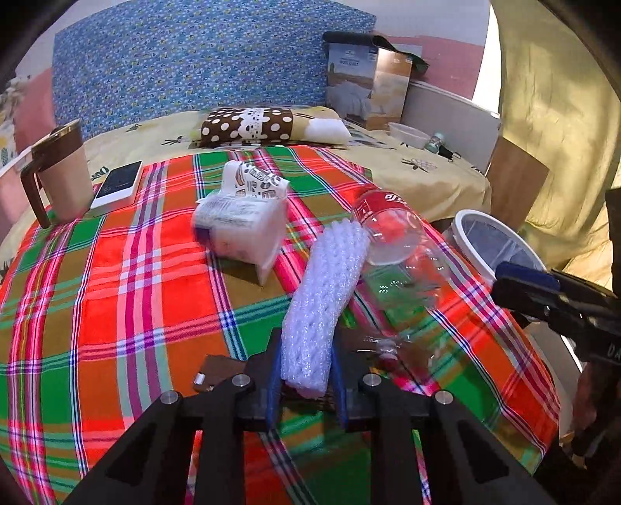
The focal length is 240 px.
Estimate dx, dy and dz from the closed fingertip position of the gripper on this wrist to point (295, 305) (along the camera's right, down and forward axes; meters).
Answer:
(-0.006, -0.020, -0.021)

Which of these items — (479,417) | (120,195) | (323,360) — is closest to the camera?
(323,360)

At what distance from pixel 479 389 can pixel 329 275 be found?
15.0 centimetres

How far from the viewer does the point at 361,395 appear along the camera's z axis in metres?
0.071

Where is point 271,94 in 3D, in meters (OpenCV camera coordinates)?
(-0.214, -1.026, 1.087)

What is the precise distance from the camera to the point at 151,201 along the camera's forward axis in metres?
0.237

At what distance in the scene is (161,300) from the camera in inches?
6.09

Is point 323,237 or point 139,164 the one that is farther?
point 139,164

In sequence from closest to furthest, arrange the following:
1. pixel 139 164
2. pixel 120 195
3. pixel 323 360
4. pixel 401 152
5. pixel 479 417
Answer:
pixel 323 360, pixel 479 417, pixel 120 195, pixel 139 164, pixel 401 152

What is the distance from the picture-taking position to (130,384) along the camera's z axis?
10.8 cm

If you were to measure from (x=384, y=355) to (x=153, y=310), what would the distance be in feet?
0.537

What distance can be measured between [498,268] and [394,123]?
4.203 ft

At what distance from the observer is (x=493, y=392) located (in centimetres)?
13.0

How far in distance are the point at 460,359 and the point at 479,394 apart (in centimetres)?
3.4

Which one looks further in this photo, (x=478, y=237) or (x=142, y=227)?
(x=478, y=237)

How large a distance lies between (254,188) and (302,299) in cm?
16.8

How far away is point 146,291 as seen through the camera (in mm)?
157

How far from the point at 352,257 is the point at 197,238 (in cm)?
11.7

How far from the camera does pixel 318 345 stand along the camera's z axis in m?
0.095

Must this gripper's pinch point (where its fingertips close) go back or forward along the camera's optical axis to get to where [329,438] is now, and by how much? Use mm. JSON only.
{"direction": "back", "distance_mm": 20}

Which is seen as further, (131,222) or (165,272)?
(131,222)

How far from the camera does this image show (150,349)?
12.8cm

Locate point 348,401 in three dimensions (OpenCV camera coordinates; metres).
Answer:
(0.013, 0.042, 0.069)

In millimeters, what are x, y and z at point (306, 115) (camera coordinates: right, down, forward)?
(-6, -507, 657)

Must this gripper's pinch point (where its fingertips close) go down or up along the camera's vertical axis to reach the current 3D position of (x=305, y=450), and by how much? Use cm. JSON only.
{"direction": "down", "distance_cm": 6.1}

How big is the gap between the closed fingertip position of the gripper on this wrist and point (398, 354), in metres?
0.070

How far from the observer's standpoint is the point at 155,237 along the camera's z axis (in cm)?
19.6
